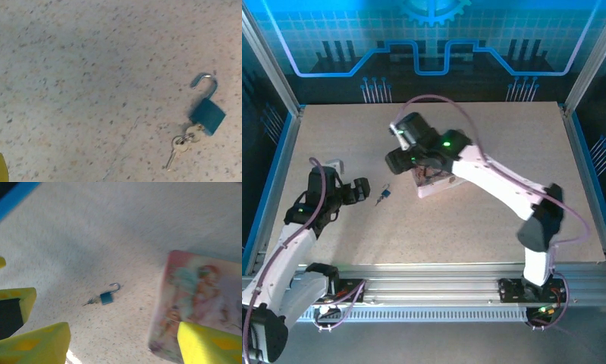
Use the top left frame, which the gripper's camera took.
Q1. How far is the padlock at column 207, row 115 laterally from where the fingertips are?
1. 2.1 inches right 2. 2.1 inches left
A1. 1. 2.1 inches right

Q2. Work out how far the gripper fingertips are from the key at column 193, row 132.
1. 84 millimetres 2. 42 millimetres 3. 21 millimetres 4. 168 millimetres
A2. 4. 168 millimetres

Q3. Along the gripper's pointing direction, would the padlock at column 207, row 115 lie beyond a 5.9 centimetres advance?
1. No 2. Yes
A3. 2. Yes

